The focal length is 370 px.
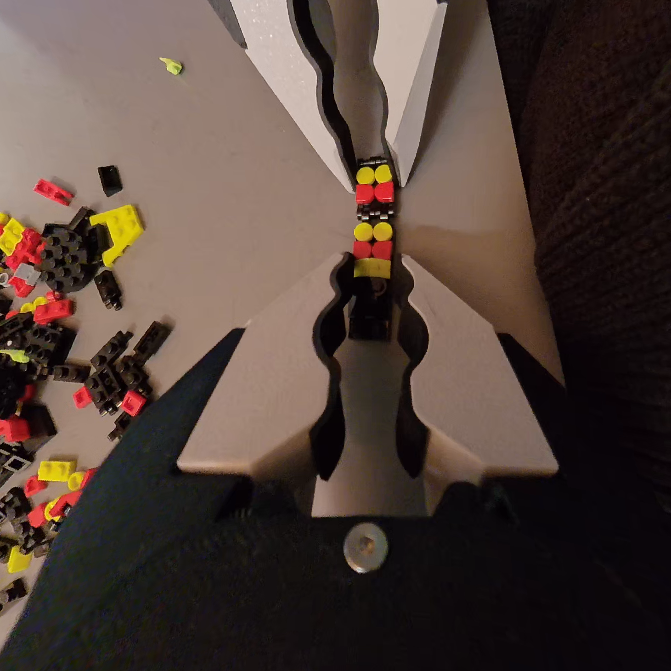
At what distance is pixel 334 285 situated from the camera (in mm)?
113

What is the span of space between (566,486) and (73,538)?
0.251 ft

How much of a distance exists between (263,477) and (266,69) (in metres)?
0.130

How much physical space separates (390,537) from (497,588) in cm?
1.4

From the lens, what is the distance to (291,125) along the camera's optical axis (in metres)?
0.176

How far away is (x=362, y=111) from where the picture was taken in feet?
0.539

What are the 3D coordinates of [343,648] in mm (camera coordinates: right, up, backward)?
(1, -35, -46)

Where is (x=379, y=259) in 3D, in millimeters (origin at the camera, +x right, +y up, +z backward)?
(18, 31, -144)

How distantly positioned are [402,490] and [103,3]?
1.072 ft

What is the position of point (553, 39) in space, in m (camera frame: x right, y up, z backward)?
(0.081, 0.111, -0.118)

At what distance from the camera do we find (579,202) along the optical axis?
8.5 cm

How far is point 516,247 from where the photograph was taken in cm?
13.8

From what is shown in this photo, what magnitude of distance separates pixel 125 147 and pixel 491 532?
0.244 metres

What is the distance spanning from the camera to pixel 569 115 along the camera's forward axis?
103 mm

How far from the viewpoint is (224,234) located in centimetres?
18.0

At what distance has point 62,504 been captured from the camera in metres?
0.178

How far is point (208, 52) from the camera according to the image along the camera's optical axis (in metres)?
0.197
